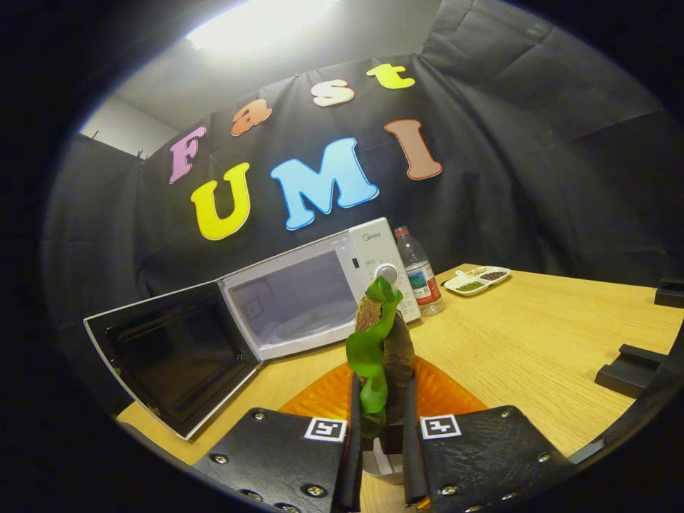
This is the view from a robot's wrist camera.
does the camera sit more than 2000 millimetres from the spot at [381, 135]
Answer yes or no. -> No.
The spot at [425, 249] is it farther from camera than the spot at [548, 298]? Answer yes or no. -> Yes.
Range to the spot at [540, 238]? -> Approximately 598 millimetres.
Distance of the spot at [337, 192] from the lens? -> Approximately 777 millimetres.
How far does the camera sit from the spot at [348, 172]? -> Approximately 769 millimetres.
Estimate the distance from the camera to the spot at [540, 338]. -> Approximately 203 millimetres.
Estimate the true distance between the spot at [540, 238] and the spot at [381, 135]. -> Approximately 729 millimetres.
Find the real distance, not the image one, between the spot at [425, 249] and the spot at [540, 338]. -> Approximately 583 millimetres.
